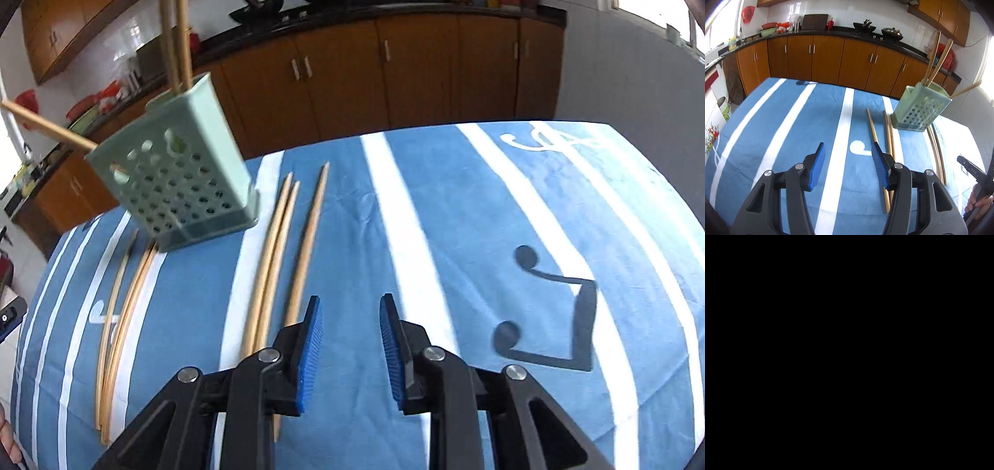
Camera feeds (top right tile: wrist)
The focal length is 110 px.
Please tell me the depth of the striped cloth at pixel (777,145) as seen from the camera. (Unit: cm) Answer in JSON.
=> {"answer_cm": 18.7}
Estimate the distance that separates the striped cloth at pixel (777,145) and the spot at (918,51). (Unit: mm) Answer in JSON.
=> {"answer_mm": 2170}
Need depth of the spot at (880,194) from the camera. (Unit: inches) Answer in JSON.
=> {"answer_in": 6.2}
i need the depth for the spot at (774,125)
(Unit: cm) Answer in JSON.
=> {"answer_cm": 21.4}
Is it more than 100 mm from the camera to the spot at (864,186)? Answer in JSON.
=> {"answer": true}
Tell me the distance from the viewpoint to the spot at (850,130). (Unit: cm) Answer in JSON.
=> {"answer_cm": 25.1}
